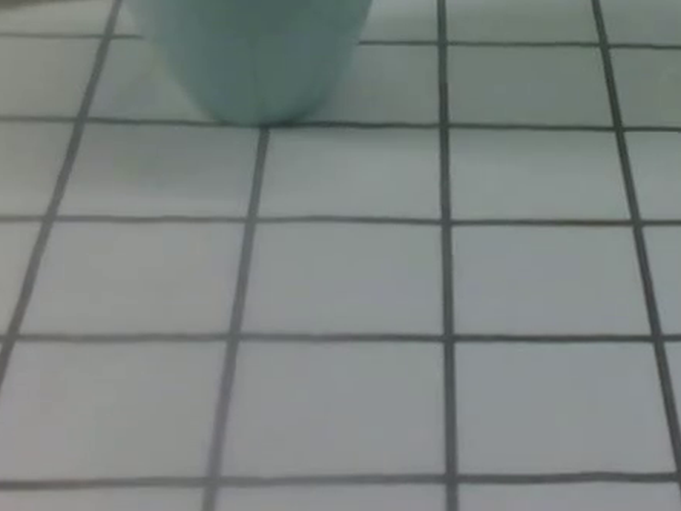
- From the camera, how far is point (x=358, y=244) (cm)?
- 33.4 cm
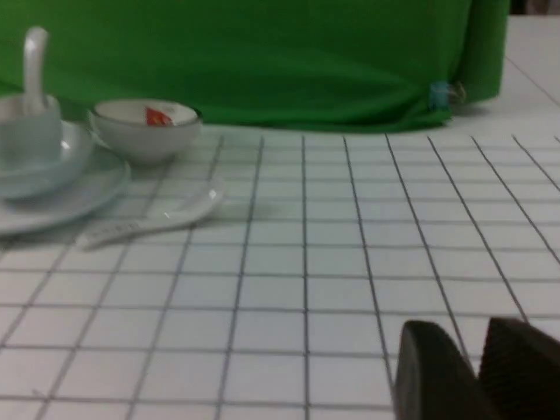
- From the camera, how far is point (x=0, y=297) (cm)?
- 36.0 cm
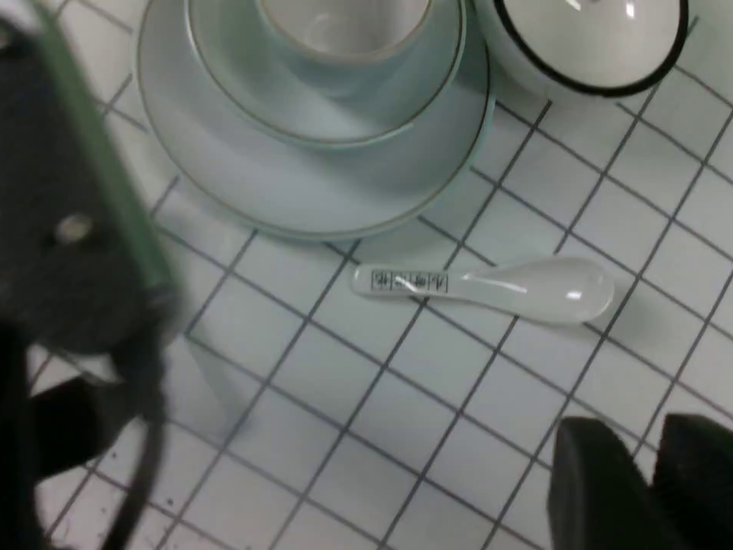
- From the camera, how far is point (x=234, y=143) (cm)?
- 34.3 cm
